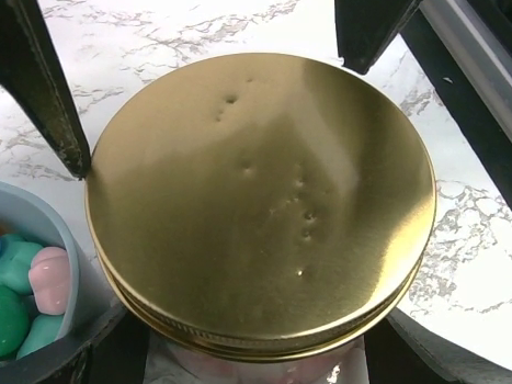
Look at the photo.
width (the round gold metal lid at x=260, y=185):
79 millimeters.
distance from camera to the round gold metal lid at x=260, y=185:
99 millimeters.
